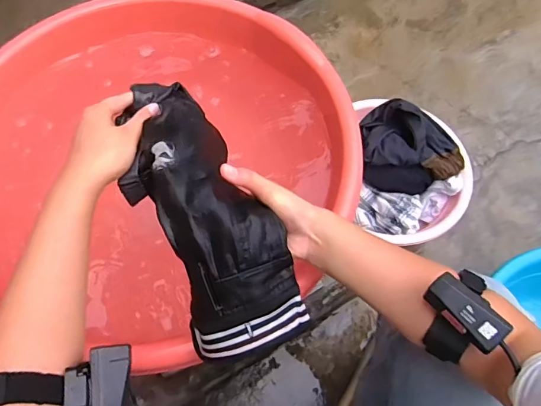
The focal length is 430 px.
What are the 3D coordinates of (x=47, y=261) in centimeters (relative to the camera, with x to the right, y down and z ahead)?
(-18.2, 4.8, 35.4)

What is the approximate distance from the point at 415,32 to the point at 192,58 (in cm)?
81.6

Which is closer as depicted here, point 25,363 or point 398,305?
point 25,363

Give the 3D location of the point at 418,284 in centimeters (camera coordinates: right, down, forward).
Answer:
(14.1, 7.8, 41.1)

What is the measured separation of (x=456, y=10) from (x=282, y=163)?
3.211 ft

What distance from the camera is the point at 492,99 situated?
1164 millimetres

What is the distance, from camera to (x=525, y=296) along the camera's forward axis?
91.8 centimetres

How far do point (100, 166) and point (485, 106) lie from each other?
1.072 metres

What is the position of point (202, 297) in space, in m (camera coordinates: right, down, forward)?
(-0.065, 0.089, 0.409)

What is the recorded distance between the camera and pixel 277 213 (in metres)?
0.433

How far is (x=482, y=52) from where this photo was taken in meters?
1.218

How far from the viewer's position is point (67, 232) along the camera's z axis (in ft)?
1.207

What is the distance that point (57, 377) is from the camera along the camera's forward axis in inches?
12.67

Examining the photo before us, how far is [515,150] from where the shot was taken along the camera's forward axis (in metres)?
1.080

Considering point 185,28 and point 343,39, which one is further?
point 343,39

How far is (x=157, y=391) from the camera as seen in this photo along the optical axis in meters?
0.684

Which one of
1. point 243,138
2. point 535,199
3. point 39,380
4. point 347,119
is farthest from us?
point 535,199

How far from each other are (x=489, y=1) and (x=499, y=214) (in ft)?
2.349

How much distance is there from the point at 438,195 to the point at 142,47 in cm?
66.5

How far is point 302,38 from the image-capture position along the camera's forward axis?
657 millimetres

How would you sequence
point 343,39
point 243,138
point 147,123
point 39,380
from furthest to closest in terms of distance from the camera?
point 343,39 → point 243,138 → point 147,123 → point 39,380

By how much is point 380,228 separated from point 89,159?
2.172 ft

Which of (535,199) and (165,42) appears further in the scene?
(535,199)
